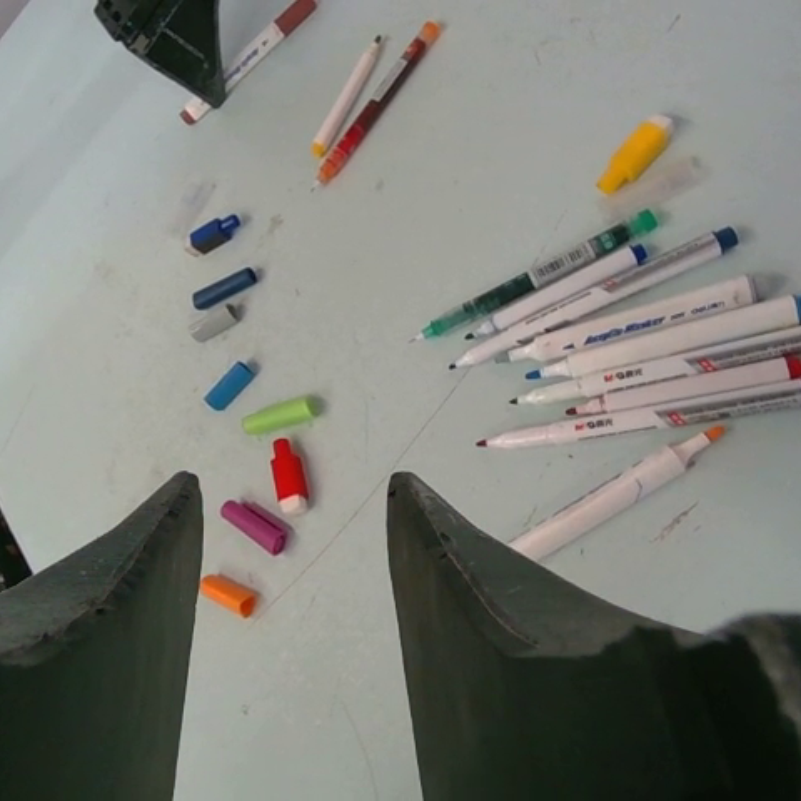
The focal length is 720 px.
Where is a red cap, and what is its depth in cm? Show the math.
Position in the image: (287, 471)
Opposite edges: (279, 439), (298, 513)
Apparent size = sqrt((298 - 279)^2 + (513 - 439)^2) = 76 px
Physical size: about 4.1 cm
Depth = focal length * physical size / apparent size = 720 * 4.1 / 76 = 38.8 cm
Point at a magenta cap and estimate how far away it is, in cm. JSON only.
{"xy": [252, 521], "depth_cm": 37.2}
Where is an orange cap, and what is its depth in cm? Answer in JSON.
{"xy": [224, 591], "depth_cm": 36.7}
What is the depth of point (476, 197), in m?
0.379
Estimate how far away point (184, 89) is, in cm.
54.6
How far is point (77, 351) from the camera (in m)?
0.507
